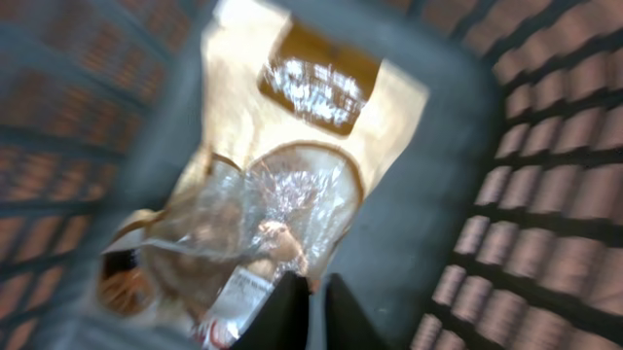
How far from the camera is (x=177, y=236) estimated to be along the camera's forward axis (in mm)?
194

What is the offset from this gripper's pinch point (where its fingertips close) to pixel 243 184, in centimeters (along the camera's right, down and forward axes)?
(-4.4, -2.8, 11.1)

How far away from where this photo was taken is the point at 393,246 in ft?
0.758

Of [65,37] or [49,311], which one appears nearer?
[65,37]

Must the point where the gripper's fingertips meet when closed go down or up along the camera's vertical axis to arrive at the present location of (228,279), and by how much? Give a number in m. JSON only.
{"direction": "down", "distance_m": 0.031}

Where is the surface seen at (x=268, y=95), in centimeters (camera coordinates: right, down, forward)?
(-3.0, -5.4, 21.4)

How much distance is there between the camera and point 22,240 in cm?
16.6

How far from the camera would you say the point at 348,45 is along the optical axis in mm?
230

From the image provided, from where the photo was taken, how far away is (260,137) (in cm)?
21.4

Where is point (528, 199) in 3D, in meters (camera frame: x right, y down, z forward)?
(0.122, 0.014, 0.178)

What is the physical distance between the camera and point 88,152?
180mm

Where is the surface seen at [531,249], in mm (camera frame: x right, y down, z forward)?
(113, 38, 161)

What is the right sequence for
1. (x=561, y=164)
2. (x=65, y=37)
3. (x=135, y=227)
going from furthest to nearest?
(x=135, y=227), (x=561, y=164), (x=65, y=37)

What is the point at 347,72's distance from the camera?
0.702 ft

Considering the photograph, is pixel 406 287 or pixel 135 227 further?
pixel 406 287

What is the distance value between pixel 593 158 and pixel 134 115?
257 mm

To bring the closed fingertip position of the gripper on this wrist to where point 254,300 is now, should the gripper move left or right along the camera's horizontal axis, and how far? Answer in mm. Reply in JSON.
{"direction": "left", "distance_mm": 35}

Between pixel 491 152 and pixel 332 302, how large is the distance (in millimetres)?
203

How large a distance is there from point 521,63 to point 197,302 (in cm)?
25.6

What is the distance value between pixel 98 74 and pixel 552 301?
246mm

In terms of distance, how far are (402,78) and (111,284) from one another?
0.767 feet

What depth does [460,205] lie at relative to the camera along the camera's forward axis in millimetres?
228

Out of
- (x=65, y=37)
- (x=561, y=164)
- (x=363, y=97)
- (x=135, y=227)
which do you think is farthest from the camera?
(x=363, y=97)

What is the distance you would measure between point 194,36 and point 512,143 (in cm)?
22.9

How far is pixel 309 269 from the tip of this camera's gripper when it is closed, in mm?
119

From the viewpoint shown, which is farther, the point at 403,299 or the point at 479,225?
the point at 403,299

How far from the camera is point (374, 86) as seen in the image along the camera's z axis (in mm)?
218
